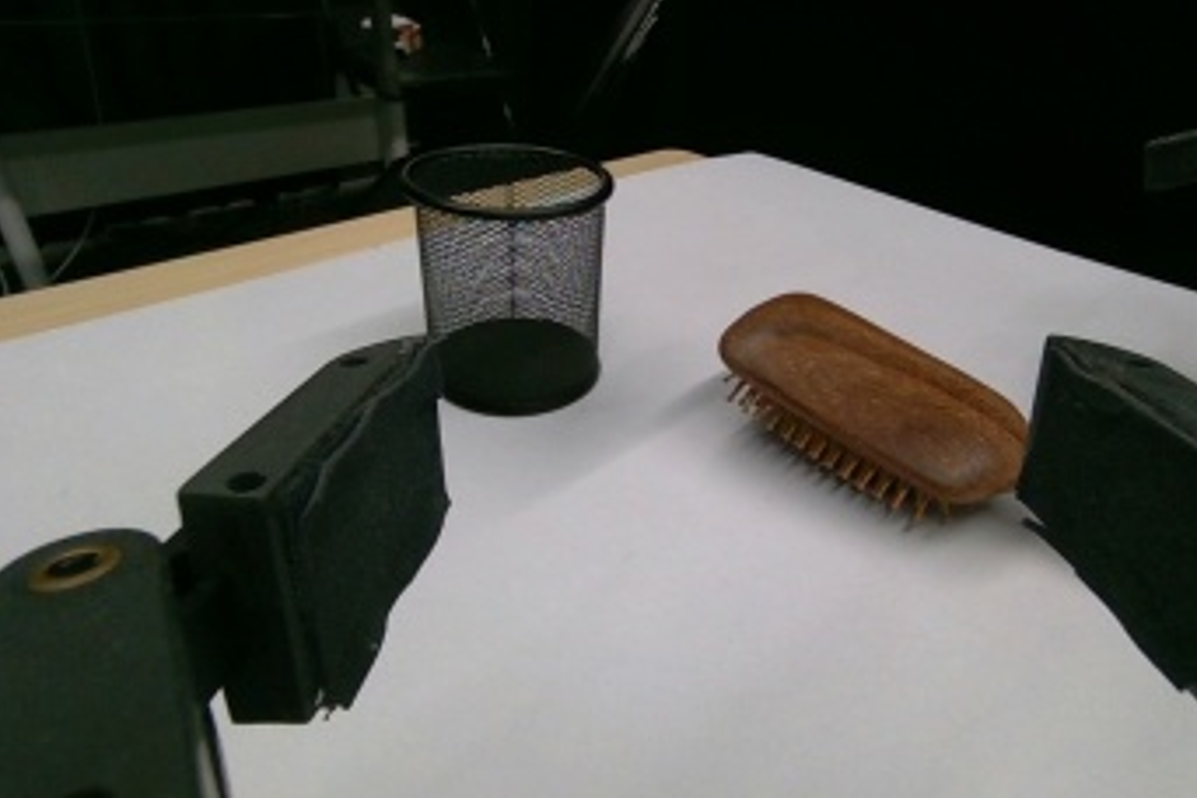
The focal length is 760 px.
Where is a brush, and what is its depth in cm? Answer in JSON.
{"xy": [873, 393], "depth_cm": 30.5}
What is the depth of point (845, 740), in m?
0.227
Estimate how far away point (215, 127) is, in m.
1.562
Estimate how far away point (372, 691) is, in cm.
22.5
